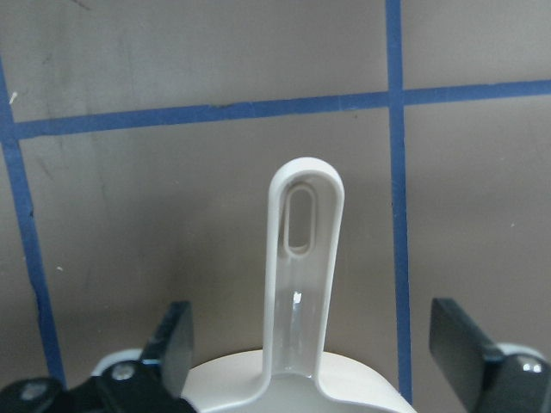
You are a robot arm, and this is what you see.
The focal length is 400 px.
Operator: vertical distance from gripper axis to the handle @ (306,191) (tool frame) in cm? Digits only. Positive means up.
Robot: 2.6
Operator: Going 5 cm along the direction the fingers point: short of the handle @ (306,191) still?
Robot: Yep.
